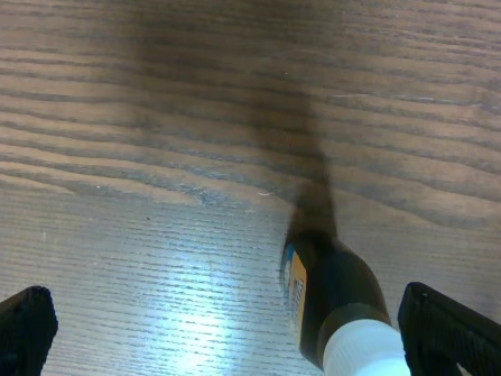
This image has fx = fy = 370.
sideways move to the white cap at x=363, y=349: Right 4.2 cm.
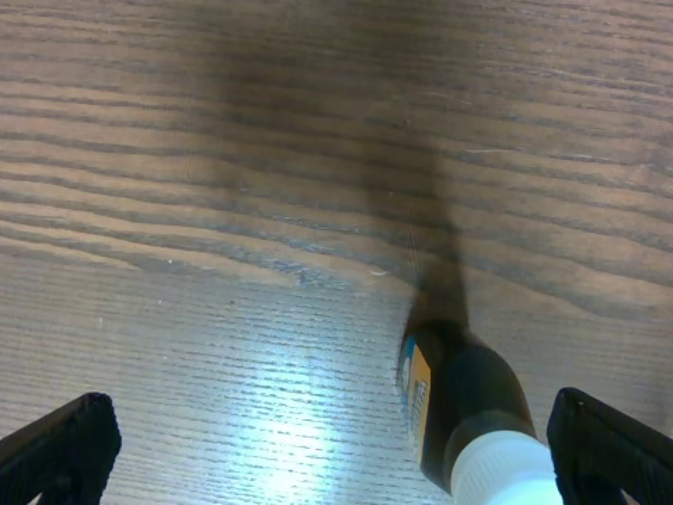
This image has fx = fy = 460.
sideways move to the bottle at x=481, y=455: Right 4.1 cm.
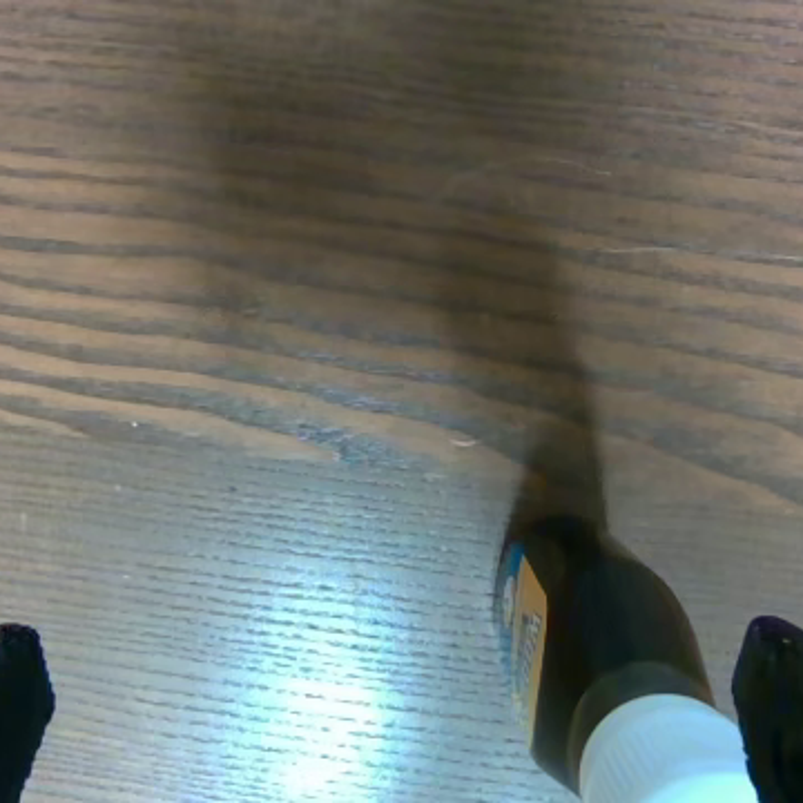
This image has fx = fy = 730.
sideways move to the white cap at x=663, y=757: Right 4.4 cm.
